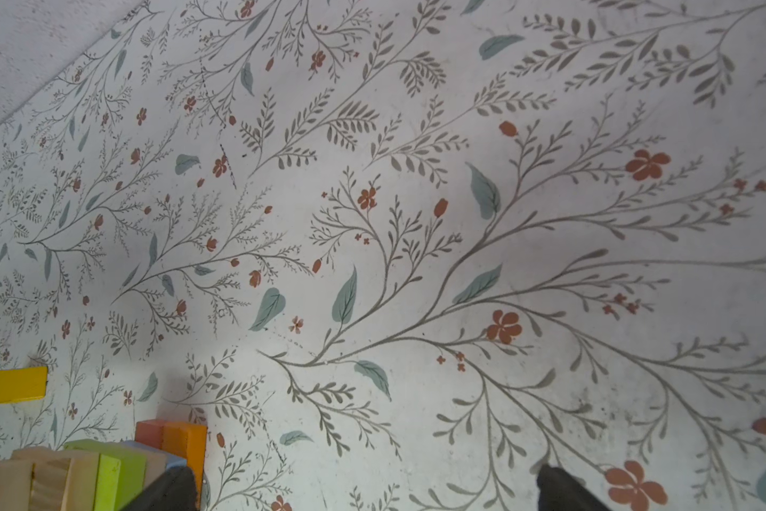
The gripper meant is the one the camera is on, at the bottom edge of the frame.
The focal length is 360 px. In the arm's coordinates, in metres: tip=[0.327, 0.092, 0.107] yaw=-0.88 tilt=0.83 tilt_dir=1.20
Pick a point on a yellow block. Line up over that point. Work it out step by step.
Yellow block: at (20, 385)
Spot straight below the gripper: (454, 434)
Offset right in the picture ≈ -0.423 m
Offset up in the picture ≈ 0.020 m
Picture right, in the arm's axes = (cos(yaw), sin(yaw)) = (cos(-0.88), sin(-0.88)) = (0.637, -0.771)
Picture up, in the arm's axes = (-sin(yaw), cos(yaw)) = (0.771, 0.637)
Move = offset right * picture right + offset up * picture up = -0.423 * (0.637, -0.771) + 0.020 * (0.771, 0.637) = (-0.254, 0.339) m
Target = tip + move = (0.327, 0.092) + (-0.254, 0.339) = (0.073, 0.431) m
Length of the move = sqrt((-0.254)^2 + 0.339^2) = 0.424 m
Lined up to begin with (within 0.02 m)? 0.424 >= 0.02, so no
